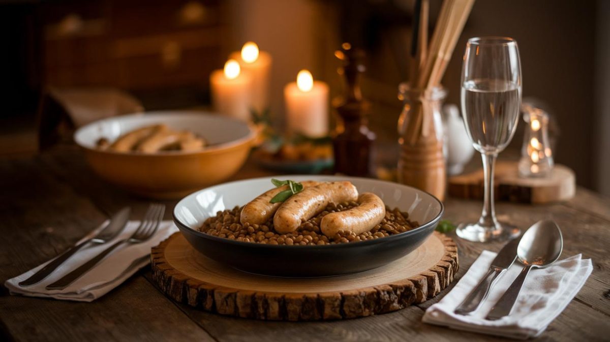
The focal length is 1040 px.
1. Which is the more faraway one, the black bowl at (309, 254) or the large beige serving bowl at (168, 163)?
The large beige serving bowl is the farther one.
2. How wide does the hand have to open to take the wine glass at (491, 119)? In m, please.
Maybe 0.058 metres.
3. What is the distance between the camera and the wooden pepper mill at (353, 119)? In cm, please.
Roughly 138.1 centimetres.
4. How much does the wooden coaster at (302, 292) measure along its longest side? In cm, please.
Somewhere around 27.8 centimetres.
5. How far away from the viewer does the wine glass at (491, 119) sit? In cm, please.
Close to 112.5 centimetres.
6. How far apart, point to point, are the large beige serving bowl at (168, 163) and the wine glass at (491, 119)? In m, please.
My estimate is 0.422 metres.
